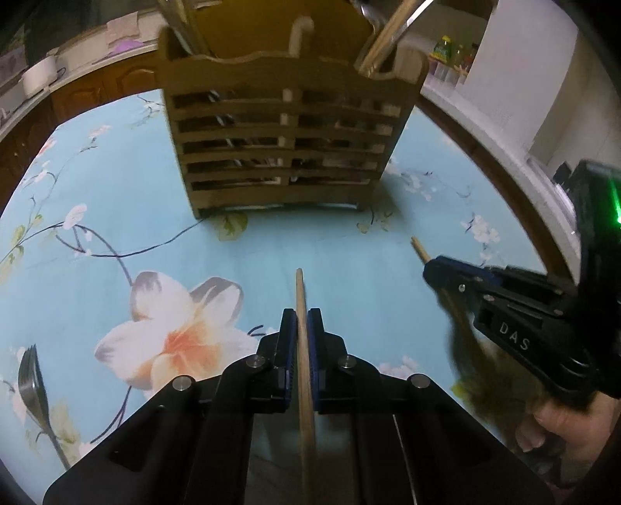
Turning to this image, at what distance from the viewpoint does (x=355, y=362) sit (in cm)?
7.4

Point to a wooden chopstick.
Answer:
(299,295)

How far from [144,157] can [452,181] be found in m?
0.37

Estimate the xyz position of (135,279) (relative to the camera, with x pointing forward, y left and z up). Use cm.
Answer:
(13.4, 11.0, -1.6)

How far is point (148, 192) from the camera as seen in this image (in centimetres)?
17.6

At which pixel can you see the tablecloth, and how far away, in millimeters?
(116,194), 170 millimeters

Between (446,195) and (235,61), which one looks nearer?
(235,61)

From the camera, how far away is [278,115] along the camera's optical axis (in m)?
0.12

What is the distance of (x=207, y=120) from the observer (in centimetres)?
10.9

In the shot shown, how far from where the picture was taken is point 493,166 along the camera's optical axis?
1.086 ft

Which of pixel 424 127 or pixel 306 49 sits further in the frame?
pixel 424 127

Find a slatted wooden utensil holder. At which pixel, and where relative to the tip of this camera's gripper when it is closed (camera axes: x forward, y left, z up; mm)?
(283, 143), offset (3, 9, 102)

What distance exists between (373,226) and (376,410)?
0.514ft

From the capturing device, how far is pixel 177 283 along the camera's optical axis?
0.456 feet

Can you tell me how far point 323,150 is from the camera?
0.14 metres

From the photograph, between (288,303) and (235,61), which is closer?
(235,61)

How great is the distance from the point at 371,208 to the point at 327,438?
0.18 meters

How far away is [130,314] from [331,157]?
0.17m

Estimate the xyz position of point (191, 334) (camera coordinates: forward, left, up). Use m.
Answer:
(0.124, 0.062, -0.046)

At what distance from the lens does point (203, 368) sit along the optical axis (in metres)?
0.12

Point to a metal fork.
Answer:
(33, 384)
